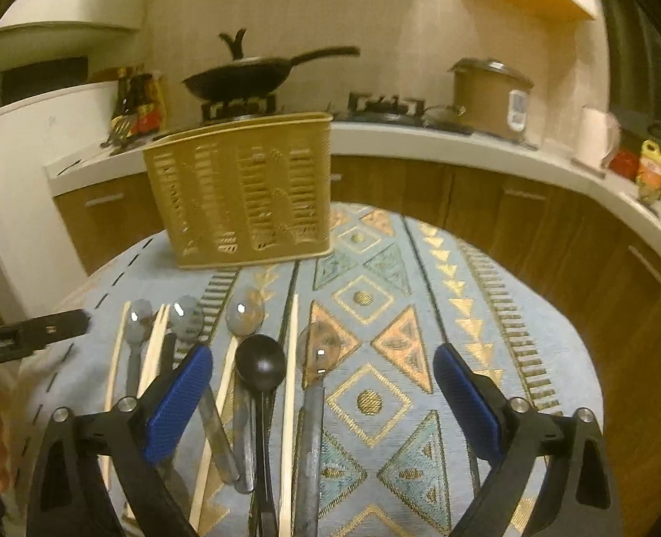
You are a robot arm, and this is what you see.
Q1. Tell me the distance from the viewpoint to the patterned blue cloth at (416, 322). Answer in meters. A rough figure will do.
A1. 0.22 m

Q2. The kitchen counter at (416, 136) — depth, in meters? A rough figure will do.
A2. 0.43 m

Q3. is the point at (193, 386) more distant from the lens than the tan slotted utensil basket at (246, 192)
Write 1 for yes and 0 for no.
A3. 0

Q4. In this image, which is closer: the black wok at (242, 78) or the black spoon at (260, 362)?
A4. the black spoon

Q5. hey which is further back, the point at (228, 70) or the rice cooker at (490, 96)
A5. the rice cooker at (490, 96)

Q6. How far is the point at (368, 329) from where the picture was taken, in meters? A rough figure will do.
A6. 0.22 m

